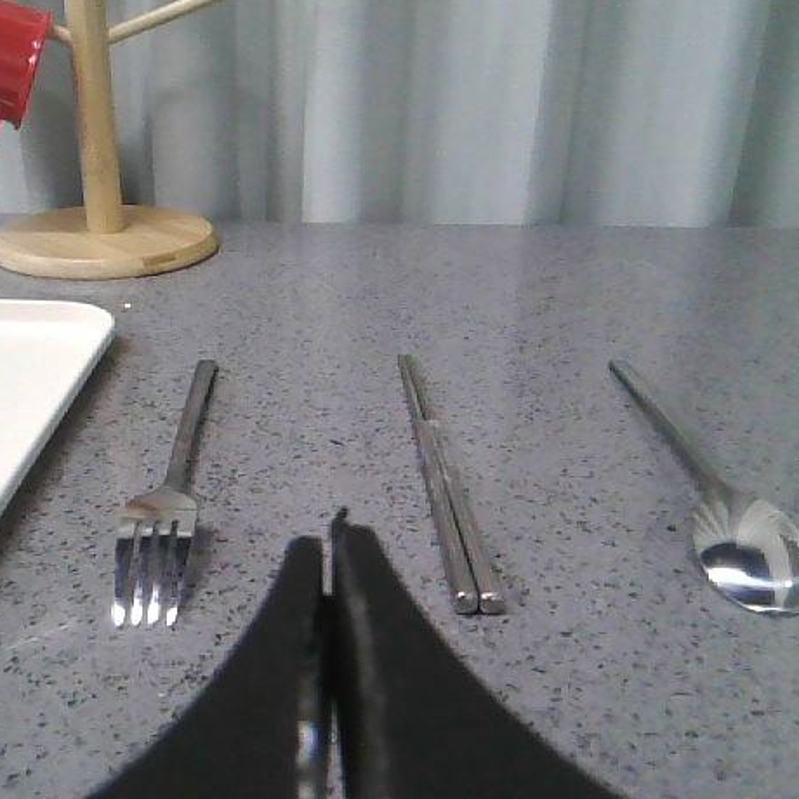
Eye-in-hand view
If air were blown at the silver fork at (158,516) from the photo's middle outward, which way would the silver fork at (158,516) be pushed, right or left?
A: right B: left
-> B: left
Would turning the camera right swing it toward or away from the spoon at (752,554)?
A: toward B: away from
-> A: toward
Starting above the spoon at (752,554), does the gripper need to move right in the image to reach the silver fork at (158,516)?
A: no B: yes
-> A: no
